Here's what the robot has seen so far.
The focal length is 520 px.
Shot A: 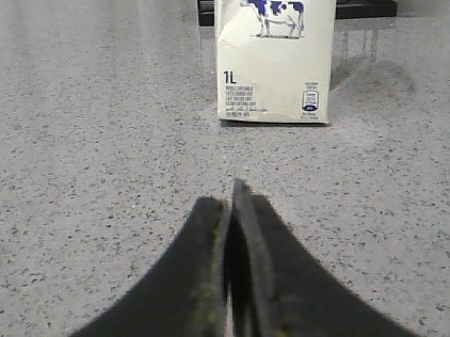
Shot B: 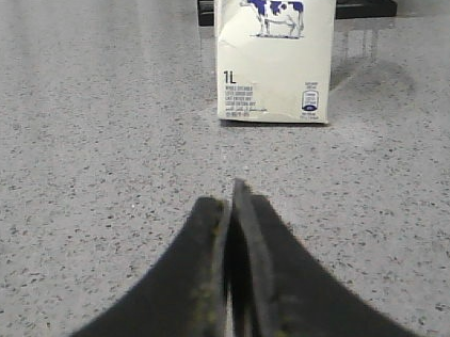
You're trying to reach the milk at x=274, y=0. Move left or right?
Right.
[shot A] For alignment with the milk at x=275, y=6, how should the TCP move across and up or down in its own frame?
Right: 3.2cm, up: 2.1cm.
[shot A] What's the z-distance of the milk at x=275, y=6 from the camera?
Roughly 31.4cm.
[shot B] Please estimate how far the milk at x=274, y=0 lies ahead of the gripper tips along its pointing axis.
Roughly 21.9cm.
